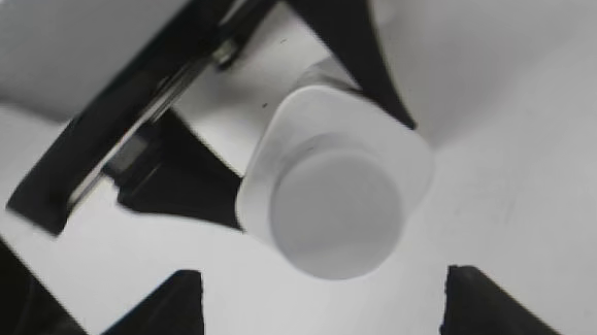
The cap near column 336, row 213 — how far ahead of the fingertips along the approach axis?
about 29 mm
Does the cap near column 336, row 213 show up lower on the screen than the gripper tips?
no
